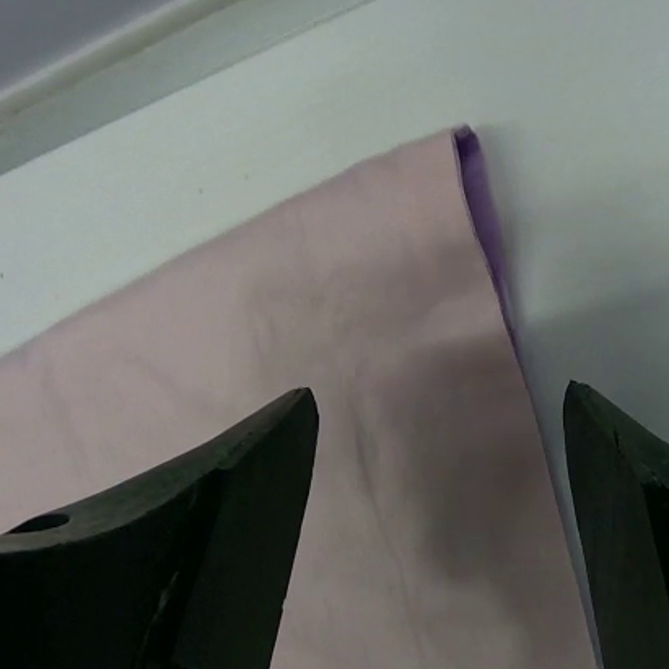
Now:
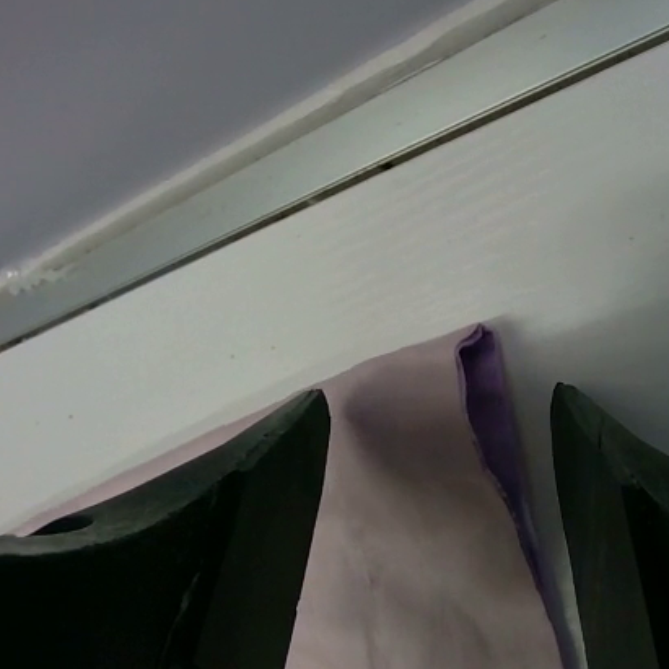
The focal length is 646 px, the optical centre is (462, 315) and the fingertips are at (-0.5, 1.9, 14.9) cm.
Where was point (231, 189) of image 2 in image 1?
[192, 38]
